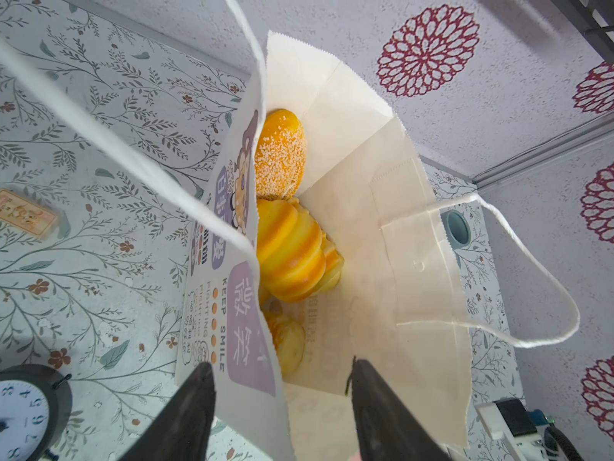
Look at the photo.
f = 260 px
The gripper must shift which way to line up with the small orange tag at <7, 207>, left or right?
Hmm, left.
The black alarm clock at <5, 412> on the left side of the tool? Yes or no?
Yes.
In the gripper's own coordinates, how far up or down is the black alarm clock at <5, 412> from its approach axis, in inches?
Move 5.9 in down.
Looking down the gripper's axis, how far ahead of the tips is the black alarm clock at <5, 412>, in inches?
Approx. 3.0 in.
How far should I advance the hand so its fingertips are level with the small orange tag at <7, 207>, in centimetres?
I'd say 20.3 cm.
